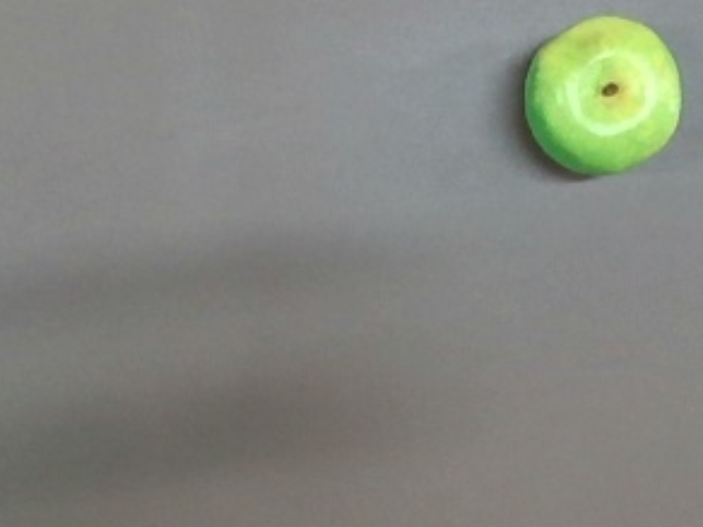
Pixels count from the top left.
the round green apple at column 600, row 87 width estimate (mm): 77
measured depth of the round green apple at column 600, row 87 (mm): 467
